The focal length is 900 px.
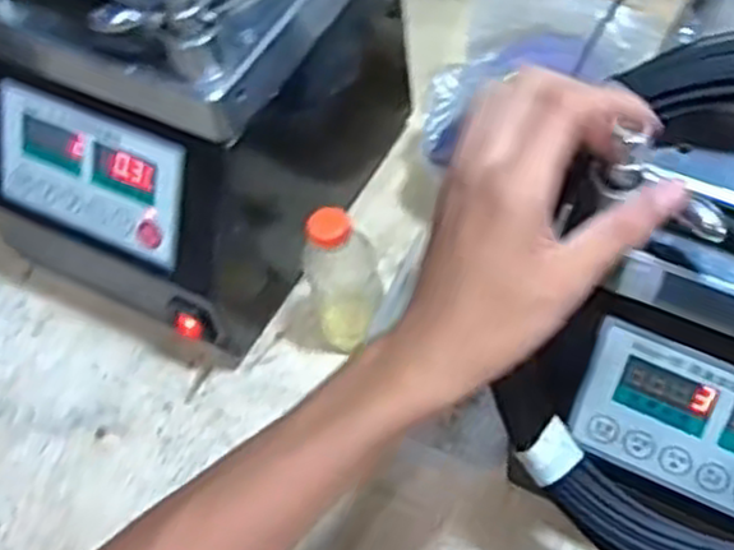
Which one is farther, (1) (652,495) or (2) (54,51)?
(2) (54,51)

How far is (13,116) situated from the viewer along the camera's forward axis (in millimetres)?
649

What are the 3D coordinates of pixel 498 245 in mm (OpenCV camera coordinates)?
(57, -12, 382)

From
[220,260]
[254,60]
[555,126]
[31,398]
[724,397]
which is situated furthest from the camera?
[31,398]

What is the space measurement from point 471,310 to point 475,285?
11 mm

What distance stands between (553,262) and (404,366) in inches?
3.12

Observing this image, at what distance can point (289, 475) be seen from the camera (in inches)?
15.03

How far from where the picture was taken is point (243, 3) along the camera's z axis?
58.8 centimetres

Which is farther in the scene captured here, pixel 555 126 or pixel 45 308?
pixel 45 308

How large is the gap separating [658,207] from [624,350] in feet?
0.43

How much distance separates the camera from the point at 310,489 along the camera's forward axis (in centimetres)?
38.6

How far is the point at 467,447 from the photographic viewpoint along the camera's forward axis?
640 millimetres

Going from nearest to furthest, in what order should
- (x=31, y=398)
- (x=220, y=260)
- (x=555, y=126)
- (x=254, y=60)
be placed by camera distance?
1. (x=555, y=126)
2. (x=254, y=60)
3. (x=220, y=260)
4. (x=31, y=398)

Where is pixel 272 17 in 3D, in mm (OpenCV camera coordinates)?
(-57, -164, 585)

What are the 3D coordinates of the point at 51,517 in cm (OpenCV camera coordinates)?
(-22.2, 17.4, 67.2)

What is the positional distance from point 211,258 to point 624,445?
0.30 m

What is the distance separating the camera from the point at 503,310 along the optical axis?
38.6 centimetres

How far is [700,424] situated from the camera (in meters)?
0.48

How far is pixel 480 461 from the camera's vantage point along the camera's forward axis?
0.64 metres

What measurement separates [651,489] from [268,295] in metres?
0.35

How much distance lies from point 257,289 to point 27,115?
0.682 ft

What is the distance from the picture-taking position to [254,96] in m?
0.58
